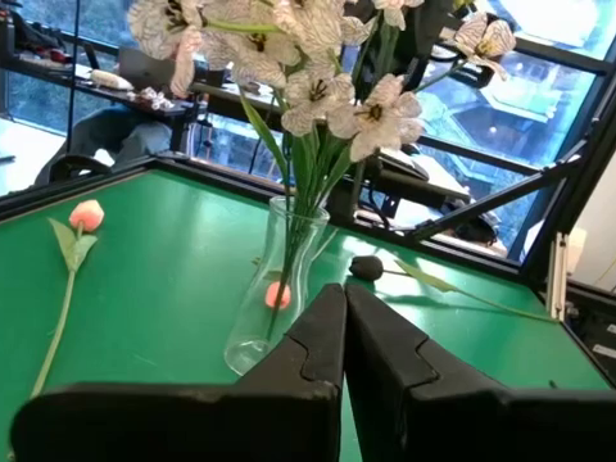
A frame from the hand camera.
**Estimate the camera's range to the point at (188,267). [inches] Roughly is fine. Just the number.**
19

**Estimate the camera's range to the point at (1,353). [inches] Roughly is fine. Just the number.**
11

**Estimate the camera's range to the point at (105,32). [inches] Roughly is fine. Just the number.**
119

